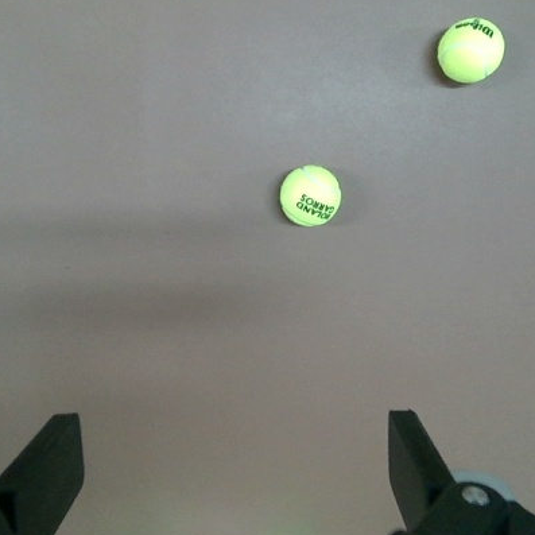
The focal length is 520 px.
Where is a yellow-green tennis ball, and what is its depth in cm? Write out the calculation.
Pixel: (472, 43)
Edges: (449, 28), (492, 71)
Size in pixels = √((492 − 449)² + (71 − 28)²) = 61 px
True size ≈ 6.6 cm
Depth = focal length × true size / size in pixels = 520 × 6.6 / 61 = 56.3 cm
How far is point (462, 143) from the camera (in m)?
0.62
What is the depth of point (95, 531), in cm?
69.7
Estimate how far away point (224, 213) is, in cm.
62.8
